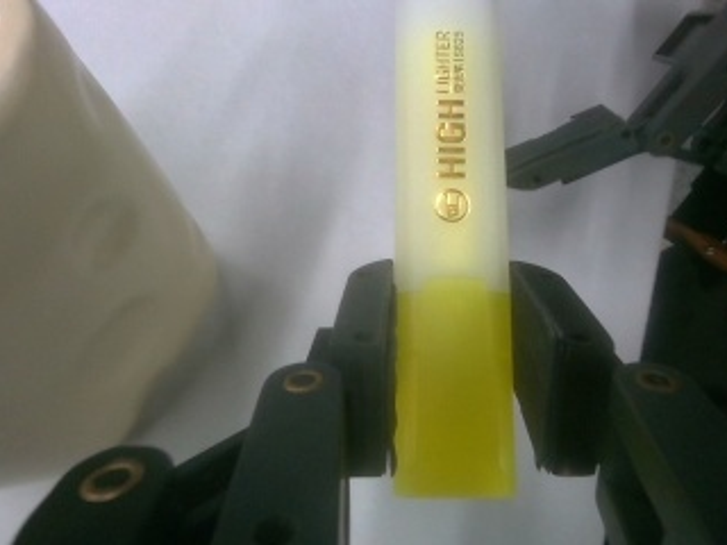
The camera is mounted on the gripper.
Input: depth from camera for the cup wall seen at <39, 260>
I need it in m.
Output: 0.084 m, roughly.
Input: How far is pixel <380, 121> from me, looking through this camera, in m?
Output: Maybe 0.197 m.
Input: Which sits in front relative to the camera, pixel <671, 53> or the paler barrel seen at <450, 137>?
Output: Should be the paler barrel seen at <450, 137>.
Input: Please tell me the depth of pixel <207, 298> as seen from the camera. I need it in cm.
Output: Looks like 16.4 cm.
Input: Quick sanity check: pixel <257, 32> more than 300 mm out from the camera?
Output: No
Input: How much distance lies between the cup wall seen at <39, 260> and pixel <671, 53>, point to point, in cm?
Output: I'd say 17.0 cm.
